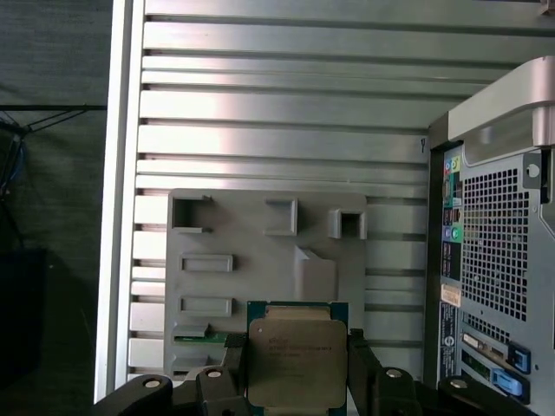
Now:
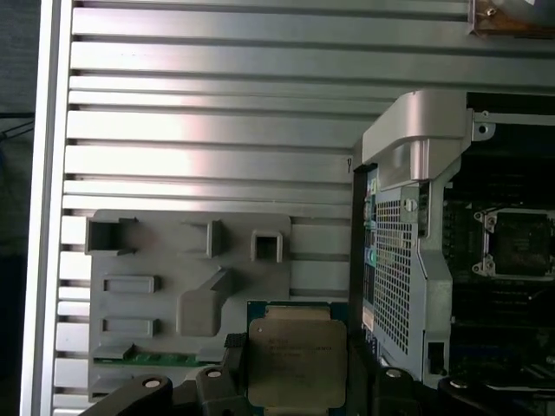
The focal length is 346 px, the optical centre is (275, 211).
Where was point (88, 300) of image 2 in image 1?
[163, 279]
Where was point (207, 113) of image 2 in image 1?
[282, 94]
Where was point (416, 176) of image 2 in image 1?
[541, 142]
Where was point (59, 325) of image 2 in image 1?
[133, 305]
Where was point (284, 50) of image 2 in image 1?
[357, 31]
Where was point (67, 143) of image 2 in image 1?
[140, 122]
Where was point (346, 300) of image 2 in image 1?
[423, 279]
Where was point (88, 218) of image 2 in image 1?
[171, 195]
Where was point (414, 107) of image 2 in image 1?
[541, 73]
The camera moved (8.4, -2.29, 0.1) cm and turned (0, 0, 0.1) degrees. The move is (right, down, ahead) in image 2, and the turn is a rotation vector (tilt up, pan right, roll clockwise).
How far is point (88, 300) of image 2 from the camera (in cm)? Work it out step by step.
Same point in image 1: (163, 279)
Lens distortion: small
Corrected for the turn = (163, 279) rotated by (0, 0, -0.1) degrees = (163, 279)
Parallax in x = 163 - 88 = 75 px
Pixels from centre = 163 - 275 = -112 px
Depth = (focal length × move right - pixels from centre × move ahead) / parallax = (346 × 8.4 - (-112) × 0.1) / 75 = (2906.4 - (-11.2)) / 75 = 2917.6 / 75 = 38.9 cm
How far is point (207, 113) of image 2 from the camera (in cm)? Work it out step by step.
Same point in image 1: (282, 94)
Lens distortion: small
Corrected for the turn = (282, 94) rotated by (0, 0, -0.1) degrees = (282, 94)
Parallax in x = 282 - 207 = 75 px
Pixels from centre = 282 - 275 = 7 px
Depth = (focal length × move right - pixels from centre × move ahead) / parallax = (346 × 8.4 - 7 × 0.1) / 75 = (2906.4 - 0.7) / 75 = 2905.7 / 75 = 38.7 cm
